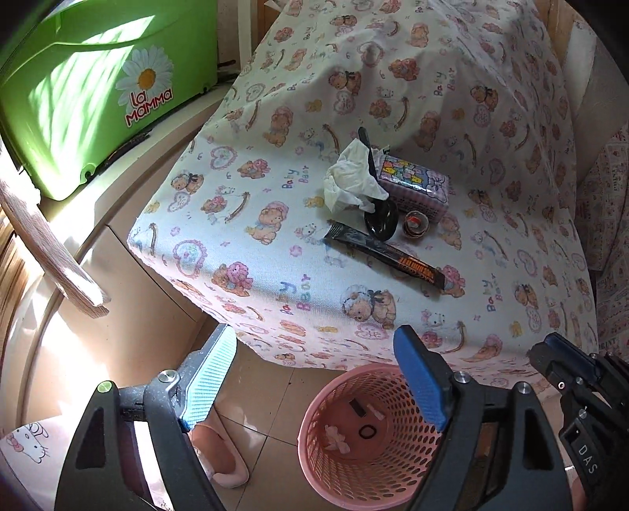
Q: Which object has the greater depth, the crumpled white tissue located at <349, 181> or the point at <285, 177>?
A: The point at <285, 177>
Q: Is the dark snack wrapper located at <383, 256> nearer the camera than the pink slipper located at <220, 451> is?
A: Yep
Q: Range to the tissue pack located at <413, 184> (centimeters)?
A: About 19.2 cm
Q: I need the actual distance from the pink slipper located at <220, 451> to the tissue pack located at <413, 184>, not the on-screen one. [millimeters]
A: About 543 mm
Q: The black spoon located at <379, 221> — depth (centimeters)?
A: About 18.7 cm
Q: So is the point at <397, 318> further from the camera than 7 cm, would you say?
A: Yep
